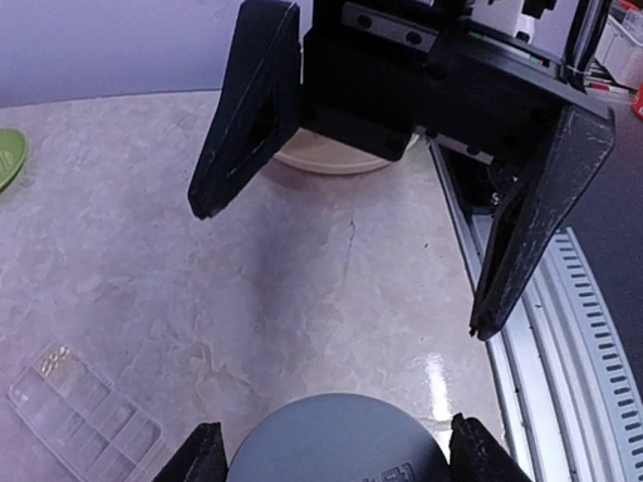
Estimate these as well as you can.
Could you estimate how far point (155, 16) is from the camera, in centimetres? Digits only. 54.7
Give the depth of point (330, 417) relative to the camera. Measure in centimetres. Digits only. 9.0
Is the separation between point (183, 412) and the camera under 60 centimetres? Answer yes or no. Yes
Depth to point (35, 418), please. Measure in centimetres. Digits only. 26.9
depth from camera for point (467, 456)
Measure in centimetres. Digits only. 7.8
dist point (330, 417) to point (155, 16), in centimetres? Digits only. 62.7
